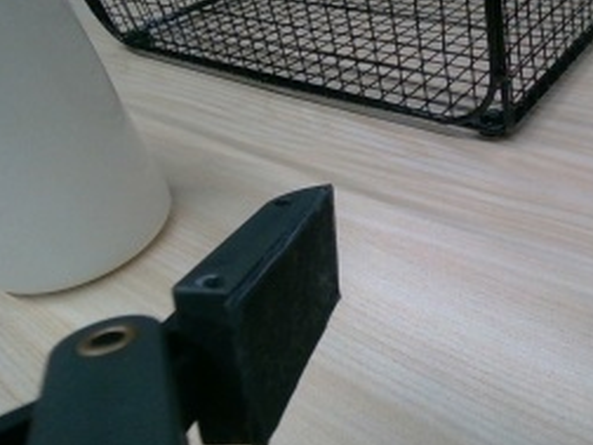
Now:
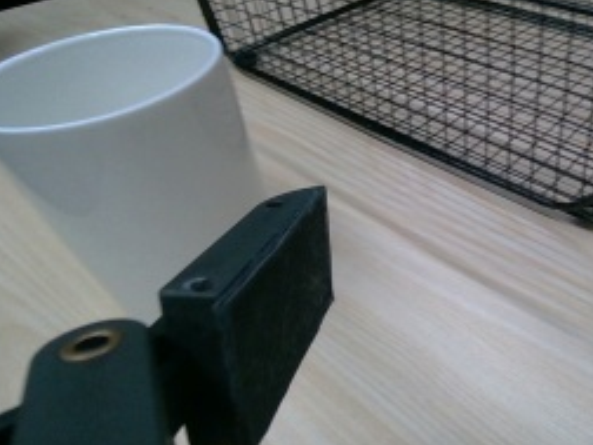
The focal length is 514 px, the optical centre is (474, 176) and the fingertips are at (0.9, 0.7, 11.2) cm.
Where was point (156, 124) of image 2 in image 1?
out of view
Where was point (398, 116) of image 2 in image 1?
[296, 68]
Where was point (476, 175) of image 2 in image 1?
[375, 107]
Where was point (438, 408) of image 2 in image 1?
[344, 322]
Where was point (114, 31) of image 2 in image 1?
out of view
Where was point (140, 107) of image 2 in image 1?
out of view
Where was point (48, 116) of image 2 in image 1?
out of view
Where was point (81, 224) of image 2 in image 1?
out of view
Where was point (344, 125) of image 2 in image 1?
[242, 85]
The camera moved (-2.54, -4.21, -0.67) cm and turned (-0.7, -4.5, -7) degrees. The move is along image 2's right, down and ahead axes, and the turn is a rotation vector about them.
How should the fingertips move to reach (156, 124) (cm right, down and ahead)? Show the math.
Match in image 1: out of view, so can't triangulate
Depth by eye ≈ 14.5 cm
Right of the camera = (x − centre x) × depth ÷ focal length = (156 − 474) × 14.5 ÷ 514 = -9.0 cm
Down from the camera = (y − centre y) × depth ÷ focal length = (124 − 176) × 14.5 ÷ 514 = -1.5 cm
Offset = (right, down, depth) − fingertips = (-9.0, -1.5, 14.5) − (0.9, 0.7, 11.2) = (-9.9, -2.2, 3.3) cm
Between the fingers? no
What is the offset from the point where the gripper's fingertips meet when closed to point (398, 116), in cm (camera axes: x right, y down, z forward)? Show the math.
Match in image 1: (296, 68)
Lens distortion: small
Corrected for the turn = (296, 68) rotated by (0.7, 4.5, 7) degrees = (354, 46)
Shift in y = 46 − 116 = -70 px
Pixels from centre = 46 − 176 = -130 px
Depth = (focal length × move down − pixels from centre × move ahead) ÷ shift = (514 × (-4.21) − (-130) × (-0.67)) ÷ (-70) = (-2163.94 − 87.1) ÷ (-70) = -2251.04 ÷ (-70) = 32.2 cm
Right of the camera = (x − centre x) × depth ÷ focal length = (398 − 474) × 32.2 ÷ 514 = -4.8 cm
Down from the camera = (y − centre y) × depth ÷ focal length = (116 − 176) × 32.2 ÷ 514 = -3.8 cm
Offset = (right, down, depth) − fingertips = (-4.8, -3.8, 32.2) − (0.9, 0.7, 11.2) = (-5.7, -4.5, 21.0) cm
Between the fingers? no
